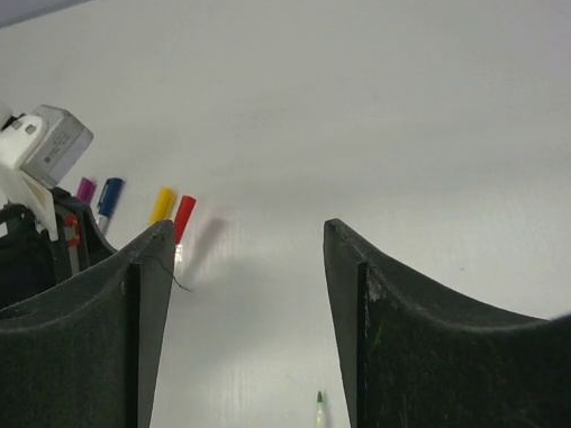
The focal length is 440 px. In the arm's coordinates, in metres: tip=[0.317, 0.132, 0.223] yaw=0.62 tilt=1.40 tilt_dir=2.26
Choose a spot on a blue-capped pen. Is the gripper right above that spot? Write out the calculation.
Blue-capped pen: at (112, 187)
Where the gripper would land: (351, 329)
Error right in the picture ≈ -0.220 m
Error up in the picture ≈ 0.147 m
Picture right, in the arm's axes = (cos(yaw), sin(yaw)) = (cos(0.62), sin(0.62)) = (0.814, 0.581)
Picture up, in the arm's axes = (-sin(yaw), cos(yaw)) = (-0.581, 0.814)
Move = error right × picture right + error up × picture up = -0.220 × (0.814, 0.581) + 0.147 × (-0.581, 0.814) = (-0.264, -0.008) m
Target = tip + move = (0.317, 0.132) + (-0.264, -0.008) = (0.053, 0.124) m
Length of the move = √((-0.264)² + (-0.008)²) = 0.264 m
Lined up (within 0.02 m)? 0.264 ≥ 0.02, so no
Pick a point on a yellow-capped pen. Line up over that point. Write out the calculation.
Yellow-capped pen: at (168, 198)
Where the gripper would land: (351, 329)
Error right in the picture ≈ -0.157 m
Error up in the picture ≈ 0.127 m
Picture right, in the arm's axes = (cos(yaw), sin(yaw)) = (cos(0.62), sin(0.62)) = (0.814, 0.581)
Picture up, in the arm's axes = (-sin(yaw), cos(yaw)) = (-0.581, 0.814)
Move = error right × picture right + error up × picture up = -0.157 × (0.814, 0.581) + 0.127 × (-0.581, 0.814) = (-0.202, 0.012) m
Target = tip + move = (0.317, 0.132) + (-0.202, 0.012) = (0.115, 0.144) m
Length of the move = √((-0.202)² + 0.012²) = 0.202 m
Lined up before the move (within 0.02 m)? 0.202 ≥ 0.02, so no
